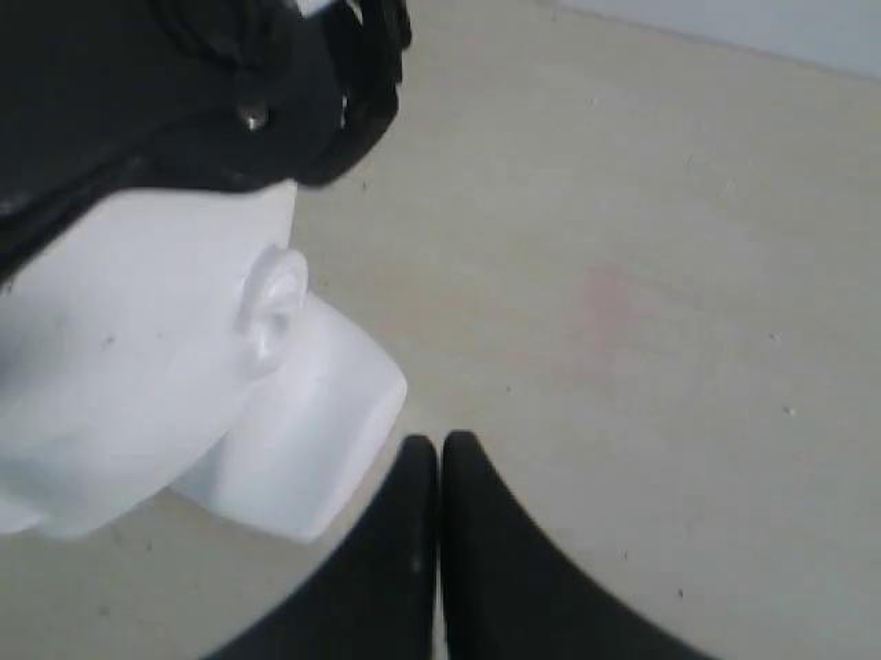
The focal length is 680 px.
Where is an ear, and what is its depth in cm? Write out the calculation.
Position in the image: (273, 300)
Edge pixels: (244, 370), (292, 248)
Size in pixels = √((292 − 244)² + (370 − 248)²) = 131 px
Actual size ≈ 4.8 cm
Depth = focal length × actual size ÷ size in pixels = 680 × 4.8 ÷ 131 = 24.9 cm
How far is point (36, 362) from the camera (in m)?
0.174
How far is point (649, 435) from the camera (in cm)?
45.1
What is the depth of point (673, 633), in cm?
39.8
